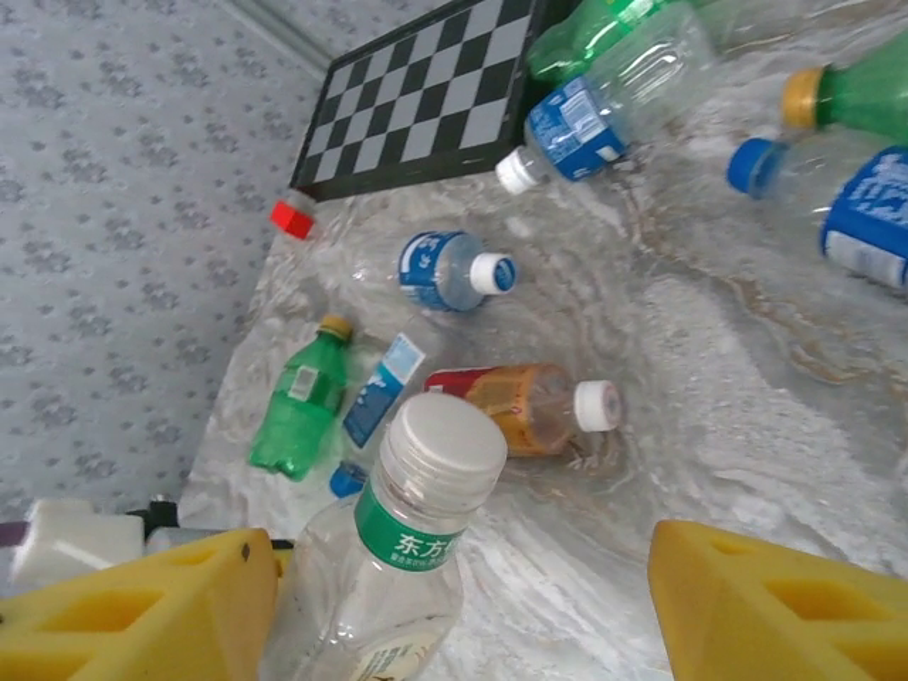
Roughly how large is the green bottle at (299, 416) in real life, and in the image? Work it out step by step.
Real size: about 15.8 cm
Edges: (278, 471), (338, 318)
Apparent size = sqrt((338 - 278)^2 + (471 - 318)^2) = 164 px
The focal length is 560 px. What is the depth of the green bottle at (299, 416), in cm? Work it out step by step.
Depth = focal length * real size / apparent size = 560 * 15.8 / 164 = 54.0 cm
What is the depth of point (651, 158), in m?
0.39
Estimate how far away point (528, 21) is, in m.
0.46
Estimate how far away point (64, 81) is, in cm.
63.0
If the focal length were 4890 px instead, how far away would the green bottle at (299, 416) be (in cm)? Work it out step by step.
Depth = focal length * real size / apparent size = 4890 * 15.8 / 164 = 471.1 cm
